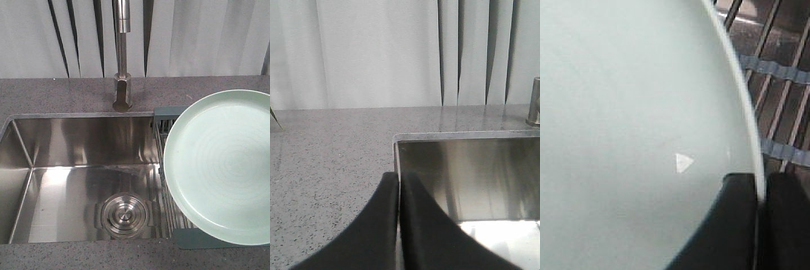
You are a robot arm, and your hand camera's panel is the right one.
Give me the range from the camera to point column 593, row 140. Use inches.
6.0 in, roughly.
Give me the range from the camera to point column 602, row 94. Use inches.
5.9 in, roughly.
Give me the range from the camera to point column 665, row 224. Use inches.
5.7 in, roughly.
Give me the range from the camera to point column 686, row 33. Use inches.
5.5 in, roughly.
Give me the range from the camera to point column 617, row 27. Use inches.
5.8 in, roughly.
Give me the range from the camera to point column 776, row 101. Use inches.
17.7 in, roughly.
